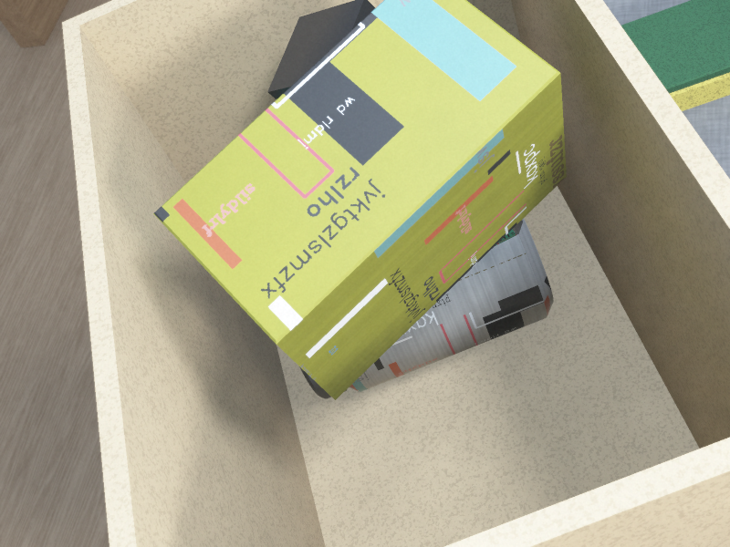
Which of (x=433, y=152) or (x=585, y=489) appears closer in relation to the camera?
(x=433, y=152)

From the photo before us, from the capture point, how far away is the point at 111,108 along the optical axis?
44.0 centimetres

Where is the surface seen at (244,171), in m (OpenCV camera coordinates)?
(-0.040, -0.034, 0.336)

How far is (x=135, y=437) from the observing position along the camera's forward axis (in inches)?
12.32

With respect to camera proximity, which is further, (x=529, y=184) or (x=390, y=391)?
(x=390, y=391)

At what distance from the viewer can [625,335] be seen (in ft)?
1.712

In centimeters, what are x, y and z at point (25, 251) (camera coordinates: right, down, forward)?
(-56.4, -3.7, 169.3)

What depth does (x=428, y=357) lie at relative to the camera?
512 mm

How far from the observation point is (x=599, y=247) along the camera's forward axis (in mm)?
530

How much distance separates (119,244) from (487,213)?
13.5cm

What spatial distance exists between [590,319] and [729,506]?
0.911 ft

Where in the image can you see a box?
(376, 182)

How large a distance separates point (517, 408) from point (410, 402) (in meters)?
0.058

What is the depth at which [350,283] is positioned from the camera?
0.322m

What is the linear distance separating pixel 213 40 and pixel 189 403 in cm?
17.7

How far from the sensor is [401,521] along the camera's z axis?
1.639 feet

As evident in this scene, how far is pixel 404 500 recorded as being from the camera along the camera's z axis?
505mm

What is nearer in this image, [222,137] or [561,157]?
[561,157]
